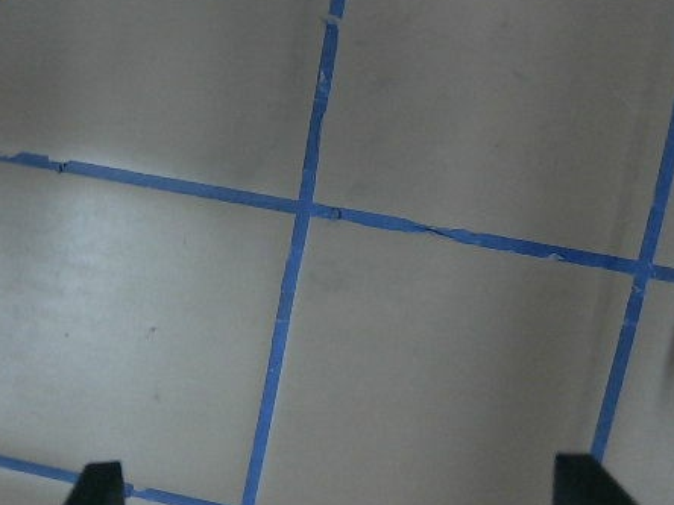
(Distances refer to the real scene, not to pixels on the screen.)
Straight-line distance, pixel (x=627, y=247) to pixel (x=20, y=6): 45.8 cm.
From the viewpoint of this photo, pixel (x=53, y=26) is 48.3 cm away.
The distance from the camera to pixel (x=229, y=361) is 52.0 cm.
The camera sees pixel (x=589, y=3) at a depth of 47.5 cm.
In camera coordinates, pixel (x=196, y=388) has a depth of 52.4 cm.
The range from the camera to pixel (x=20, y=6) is 48.1 cm.
